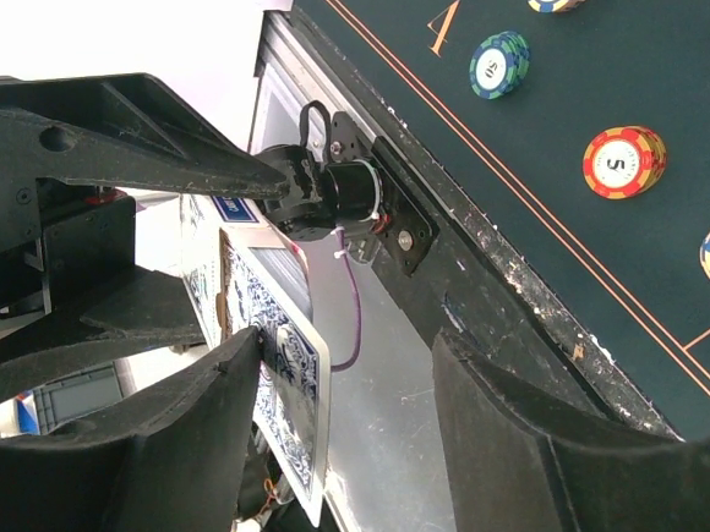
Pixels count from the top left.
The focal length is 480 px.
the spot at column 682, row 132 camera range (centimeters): 26.3
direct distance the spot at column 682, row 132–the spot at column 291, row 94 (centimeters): 48.4
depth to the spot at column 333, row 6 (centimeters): 51.6
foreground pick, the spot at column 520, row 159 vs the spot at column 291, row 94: spot at column 520, row 159
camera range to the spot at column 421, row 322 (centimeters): 49.4
